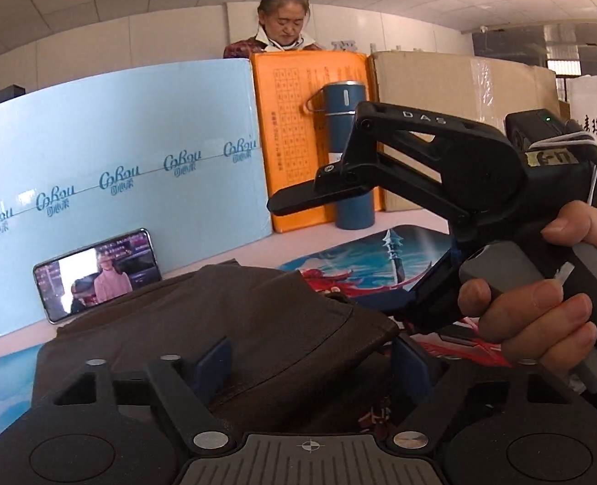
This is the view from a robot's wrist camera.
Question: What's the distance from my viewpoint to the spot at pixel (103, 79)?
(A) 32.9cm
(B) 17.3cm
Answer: A

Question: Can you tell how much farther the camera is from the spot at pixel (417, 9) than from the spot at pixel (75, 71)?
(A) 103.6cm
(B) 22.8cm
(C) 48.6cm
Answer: A

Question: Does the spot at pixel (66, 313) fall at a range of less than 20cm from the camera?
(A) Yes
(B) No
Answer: B

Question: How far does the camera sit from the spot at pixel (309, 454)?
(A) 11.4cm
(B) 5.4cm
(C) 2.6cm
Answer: B

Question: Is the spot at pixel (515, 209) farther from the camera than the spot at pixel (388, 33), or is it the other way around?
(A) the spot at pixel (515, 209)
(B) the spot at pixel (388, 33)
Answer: B

